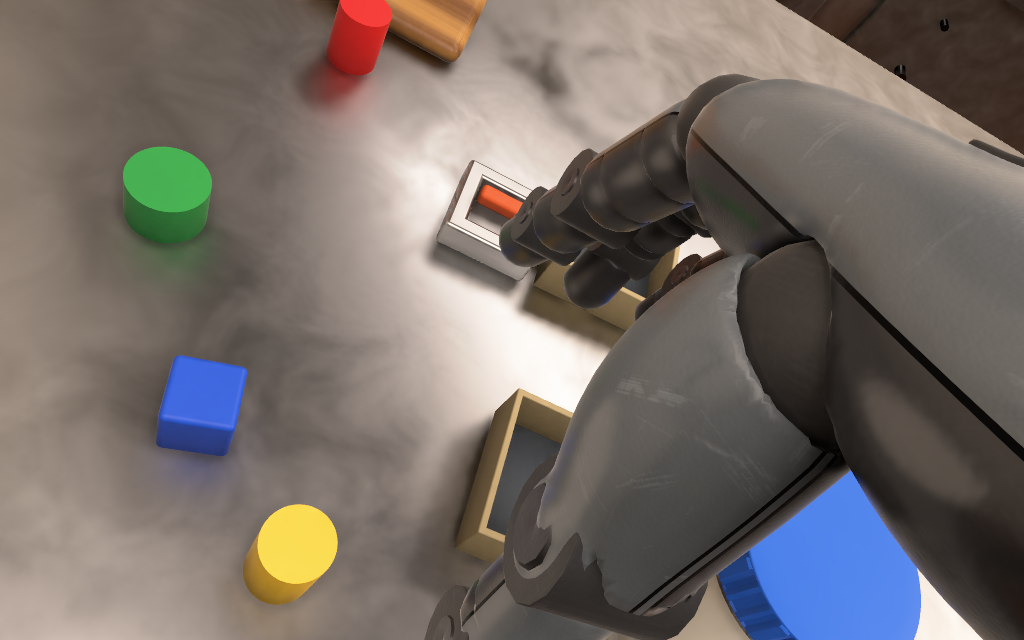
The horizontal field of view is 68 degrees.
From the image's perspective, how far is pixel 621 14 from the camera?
730mm

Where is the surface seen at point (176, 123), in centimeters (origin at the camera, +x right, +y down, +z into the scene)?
(-20.6, -12.1, 46.8)

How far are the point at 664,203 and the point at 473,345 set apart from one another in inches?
13.25

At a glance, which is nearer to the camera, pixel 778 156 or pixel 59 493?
pixel 778 156

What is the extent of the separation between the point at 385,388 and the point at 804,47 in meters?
0.667

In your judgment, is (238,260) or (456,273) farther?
(456,273)

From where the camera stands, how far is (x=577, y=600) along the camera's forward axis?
0.104 metres

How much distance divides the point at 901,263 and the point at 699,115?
2.41 inches

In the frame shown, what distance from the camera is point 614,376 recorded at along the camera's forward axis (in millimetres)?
96

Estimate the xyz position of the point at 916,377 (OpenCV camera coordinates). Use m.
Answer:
(0.035, 0.005, 0.065)

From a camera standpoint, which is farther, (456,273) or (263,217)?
(456,273)

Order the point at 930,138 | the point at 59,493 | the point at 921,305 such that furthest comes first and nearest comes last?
the point at 59,493 > the point at 930,138 > the point at 921,305

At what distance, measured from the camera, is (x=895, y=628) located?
341mm

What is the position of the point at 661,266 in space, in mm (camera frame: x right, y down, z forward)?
(109, -39, 555)

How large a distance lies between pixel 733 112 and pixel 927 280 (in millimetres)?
53

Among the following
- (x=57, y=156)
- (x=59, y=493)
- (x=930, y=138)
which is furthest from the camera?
(x=57, y=156)

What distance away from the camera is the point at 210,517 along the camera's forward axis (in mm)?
369

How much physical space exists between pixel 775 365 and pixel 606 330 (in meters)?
0.449

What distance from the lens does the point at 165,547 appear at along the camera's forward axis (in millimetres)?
355

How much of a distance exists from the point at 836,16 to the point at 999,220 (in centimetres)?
190.4

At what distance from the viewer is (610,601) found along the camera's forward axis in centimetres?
10.2

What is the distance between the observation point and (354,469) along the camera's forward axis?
41.0 centimetres

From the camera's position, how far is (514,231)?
7.86 inches
